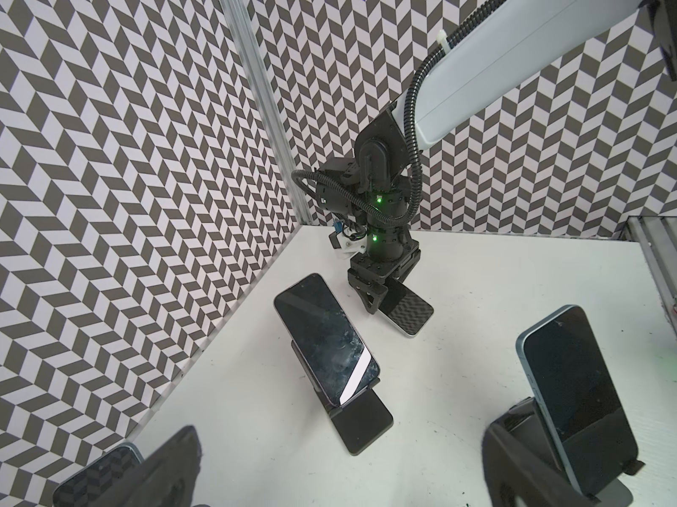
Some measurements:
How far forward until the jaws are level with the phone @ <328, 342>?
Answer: Around 207 mm.
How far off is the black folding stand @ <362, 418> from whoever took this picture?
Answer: Around 383 mm.
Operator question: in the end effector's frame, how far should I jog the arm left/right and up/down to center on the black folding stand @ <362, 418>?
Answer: Right: 46 mm; down: 251 mm.
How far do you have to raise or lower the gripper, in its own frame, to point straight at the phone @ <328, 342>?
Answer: Down: 141 mm.
